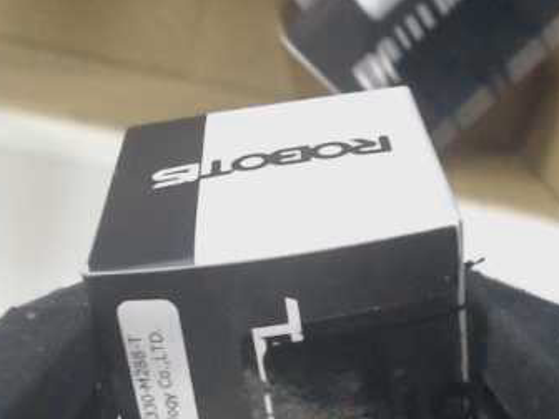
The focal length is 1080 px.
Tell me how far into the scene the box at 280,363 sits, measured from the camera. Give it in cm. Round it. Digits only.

13

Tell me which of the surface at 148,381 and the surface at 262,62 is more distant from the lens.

surface at 262,62

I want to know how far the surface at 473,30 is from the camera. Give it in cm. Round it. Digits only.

28

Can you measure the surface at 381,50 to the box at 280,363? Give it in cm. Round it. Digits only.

16

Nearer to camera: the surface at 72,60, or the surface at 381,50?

surface at 381,50

